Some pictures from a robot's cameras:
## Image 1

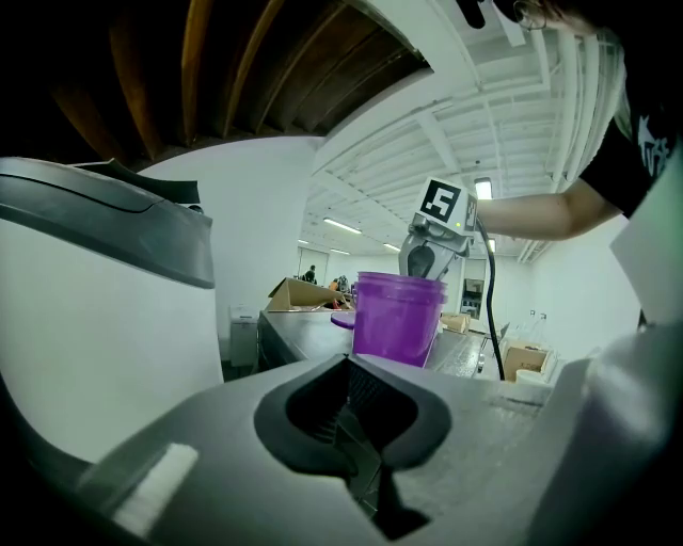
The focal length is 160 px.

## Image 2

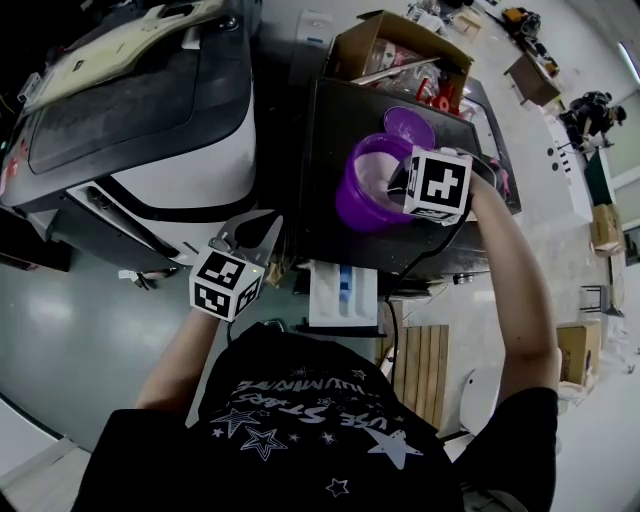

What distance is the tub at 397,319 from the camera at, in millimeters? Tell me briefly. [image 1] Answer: The tub at 397,319 is at a depth of 219 millimeters.
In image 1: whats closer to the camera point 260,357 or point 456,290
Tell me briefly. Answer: Of point 260,357 and point 456,290, the camera is closer to point 260,357.
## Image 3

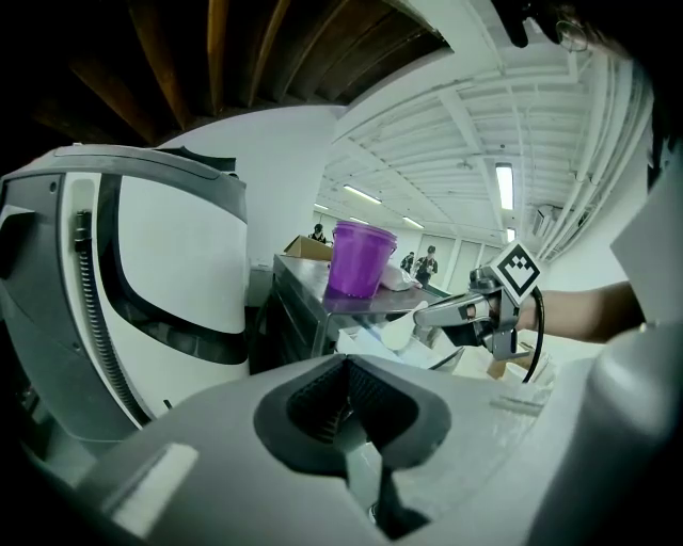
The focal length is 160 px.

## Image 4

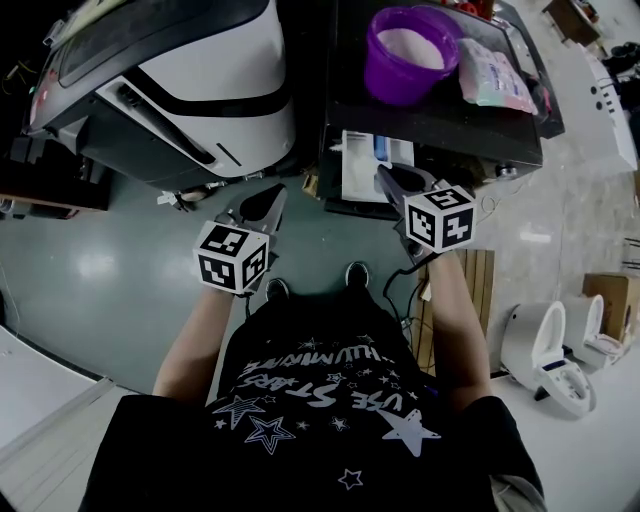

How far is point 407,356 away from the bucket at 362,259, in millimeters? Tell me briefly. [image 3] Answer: The bucket at 362,259 lies at a distance from point 407,356 of about 224 millimeters.
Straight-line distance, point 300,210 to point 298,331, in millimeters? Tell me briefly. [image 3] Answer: Taking depth into account, point 300,210 and point 298,331 are 1542 millimeters apart.
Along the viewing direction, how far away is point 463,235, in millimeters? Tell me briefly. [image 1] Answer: In camera coordinates, point 463,235 has a depth of 188 millimeters.
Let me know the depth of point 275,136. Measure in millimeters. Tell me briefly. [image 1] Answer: In camera coordinates, point 275,136 has a depth of 1128 millimeters.
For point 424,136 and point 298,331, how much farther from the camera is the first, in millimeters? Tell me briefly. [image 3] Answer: From the viewpoint, point 424,136 is farther than point 298,331 by approximately 1238 millimeters.
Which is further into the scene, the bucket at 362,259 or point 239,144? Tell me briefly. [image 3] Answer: Of the bucket at 362,259 and point 239,144, the camera is farther from point 239,144.
